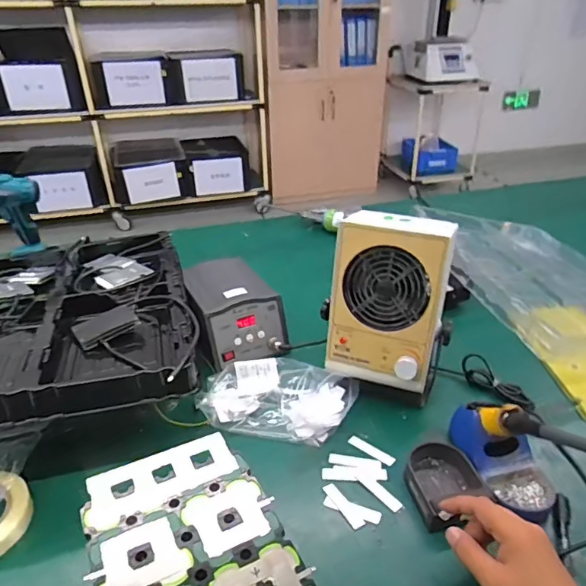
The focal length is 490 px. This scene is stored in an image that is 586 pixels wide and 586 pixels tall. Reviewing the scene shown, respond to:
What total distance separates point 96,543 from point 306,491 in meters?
0.261

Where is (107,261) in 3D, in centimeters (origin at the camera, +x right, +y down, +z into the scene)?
(-32.6, -5.4, 87.4)

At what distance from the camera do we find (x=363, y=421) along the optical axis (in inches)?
25.63

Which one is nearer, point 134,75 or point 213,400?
point 213,400

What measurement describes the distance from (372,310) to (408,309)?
4.6cm

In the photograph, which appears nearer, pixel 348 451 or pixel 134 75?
pixel 348 451

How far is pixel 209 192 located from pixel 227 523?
2.574m

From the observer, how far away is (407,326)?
2.067 feet

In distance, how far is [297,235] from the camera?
1208 mm

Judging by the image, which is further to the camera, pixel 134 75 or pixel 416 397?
pixel 134 75

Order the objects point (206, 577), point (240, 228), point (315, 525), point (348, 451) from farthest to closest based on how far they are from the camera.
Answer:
point (240, 228) → point (348, 451) → point (315, 525) → point (206, 577)

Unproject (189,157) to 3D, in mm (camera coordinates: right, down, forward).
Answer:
(-561, -730, 2738)

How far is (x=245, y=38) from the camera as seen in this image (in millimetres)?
2654

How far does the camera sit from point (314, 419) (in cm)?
64.7

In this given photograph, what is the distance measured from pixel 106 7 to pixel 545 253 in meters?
2.277

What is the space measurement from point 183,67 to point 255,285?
7.007ft

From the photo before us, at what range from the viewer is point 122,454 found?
24.38 inches

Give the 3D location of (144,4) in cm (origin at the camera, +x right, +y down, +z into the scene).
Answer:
(-68.4, -132.9, 237.5)

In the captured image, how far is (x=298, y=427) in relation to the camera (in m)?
0.628

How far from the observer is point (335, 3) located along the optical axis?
2.570 meters

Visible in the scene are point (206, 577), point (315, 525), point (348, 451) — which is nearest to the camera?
point (206, 577)

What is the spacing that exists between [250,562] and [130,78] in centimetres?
266.3

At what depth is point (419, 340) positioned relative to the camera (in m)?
0.626
